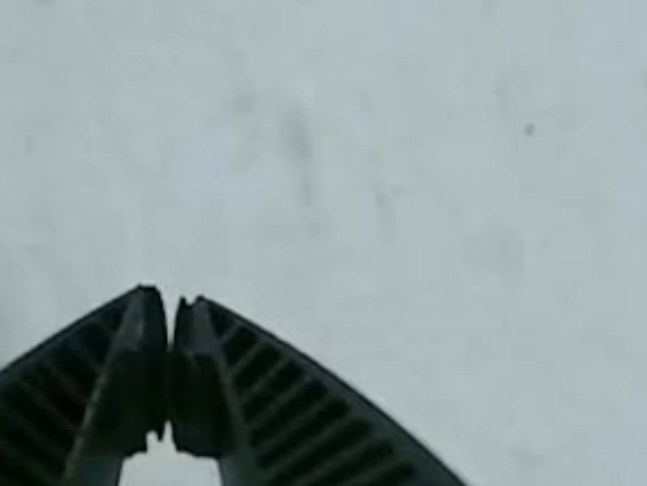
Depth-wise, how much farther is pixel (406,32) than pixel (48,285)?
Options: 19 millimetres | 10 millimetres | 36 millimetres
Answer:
36 millimetres
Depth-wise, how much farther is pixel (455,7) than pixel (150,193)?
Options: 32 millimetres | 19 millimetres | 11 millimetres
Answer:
32 millimetres
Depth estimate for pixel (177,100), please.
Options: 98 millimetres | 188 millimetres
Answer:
188 millimetres
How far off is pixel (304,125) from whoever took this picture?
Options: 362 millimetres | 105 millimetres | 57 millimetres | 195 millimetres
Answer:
195 millimetres
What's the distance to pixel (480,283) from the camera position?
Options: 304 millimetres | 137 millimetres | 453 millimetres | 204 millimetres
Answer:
204 millimetres
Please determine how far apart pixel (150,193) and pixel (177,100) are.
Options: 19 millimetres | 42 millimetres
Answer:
19 millimetres
